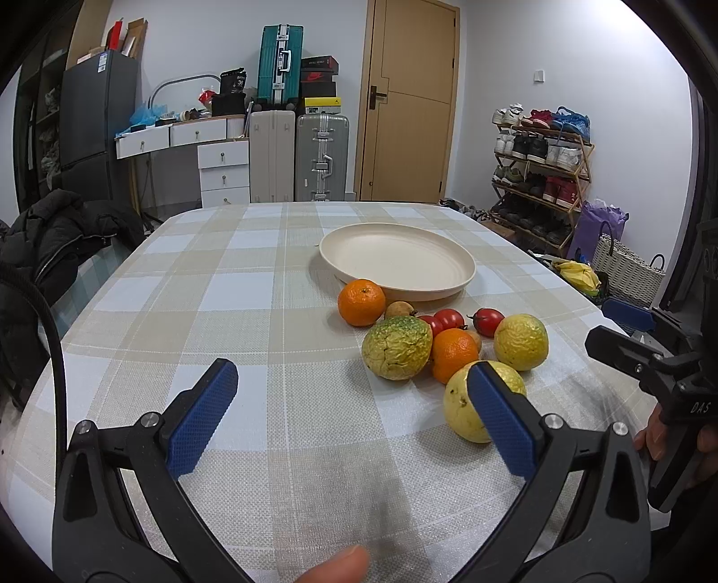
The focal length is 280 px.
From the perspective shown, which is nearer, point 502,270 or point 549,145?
point 502,270

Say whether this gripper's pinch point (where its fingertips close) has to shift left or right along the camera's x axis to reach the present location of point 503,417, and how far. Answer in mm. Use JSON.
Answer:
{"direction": "right", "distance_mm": 47}

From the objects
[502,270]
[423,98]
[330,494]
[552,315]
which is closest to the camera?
[330,494]

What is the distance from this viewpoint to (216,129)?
5.422 feet

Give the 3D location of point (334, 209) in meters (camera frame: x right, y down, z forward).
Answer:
(-0.046, -0.183, 0.684)

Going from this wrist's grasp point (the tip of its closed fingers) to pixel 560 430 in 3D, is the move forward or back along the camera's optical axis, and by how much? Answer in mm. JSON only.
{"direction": "back", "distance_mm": 81}

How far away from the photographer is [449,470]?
15.0cm

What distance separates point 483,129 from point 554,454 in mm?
2901

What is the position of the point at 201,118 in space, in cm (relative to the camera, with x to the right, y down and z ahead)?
(-114.4, -124.0, 159.4)

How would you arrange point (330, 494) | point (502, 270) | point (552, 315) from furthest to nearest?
point (502, 270), point (552, 315), point (330, 494)

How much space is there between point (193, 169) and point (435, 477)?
2629 mm

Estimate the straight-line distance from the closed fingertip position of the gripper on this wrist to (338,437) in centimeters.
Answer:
9.0

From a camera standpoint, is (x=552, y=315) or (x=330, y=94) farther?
(x=330, y=94)

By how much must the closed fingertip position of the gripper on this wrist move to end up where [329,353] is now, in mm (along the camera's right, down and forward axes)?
(-22, 33, 125)

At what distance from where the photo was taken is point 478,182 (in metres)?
2.42

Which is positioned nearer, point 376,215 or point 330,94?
point 376,215

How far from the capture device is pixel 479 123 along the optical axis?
2.22 meters

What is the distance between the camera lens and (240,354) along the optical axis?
9.53 inches

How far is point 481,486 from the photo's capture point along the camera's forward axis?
0.14m

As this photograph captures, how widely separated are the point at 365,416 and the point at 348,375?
0.153 ft

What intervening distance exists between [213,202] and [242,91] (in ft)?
3.07

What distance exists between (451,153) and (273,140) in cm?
191.9

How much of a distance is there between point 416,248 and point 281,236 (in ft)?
0.81

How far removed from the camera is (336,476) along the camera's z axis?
0.15 metres

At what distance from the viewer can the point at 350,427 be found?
18.4 cm

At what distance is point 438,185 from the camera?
9.380 feet

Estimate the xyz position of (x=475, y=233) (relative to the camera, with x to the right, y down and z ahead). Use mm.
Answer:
(279, -109, 578)
